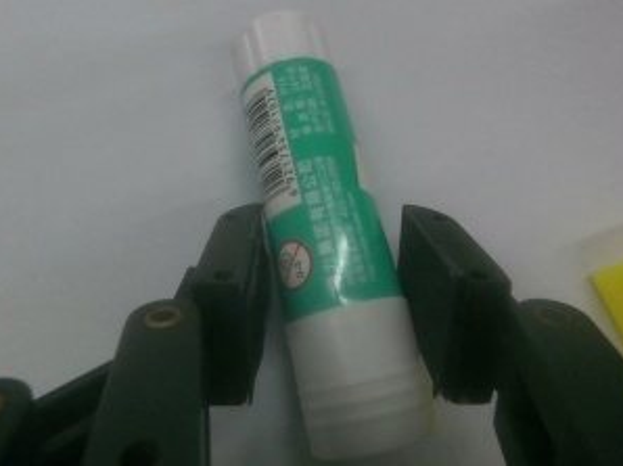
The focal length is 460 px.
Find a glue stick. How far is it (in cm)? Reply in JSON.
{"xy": [360, 375], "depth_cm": 7.4}
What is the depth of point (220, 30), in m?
0.135
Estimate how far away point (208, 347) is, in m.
0.072
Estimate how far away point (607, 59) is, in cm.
13.5
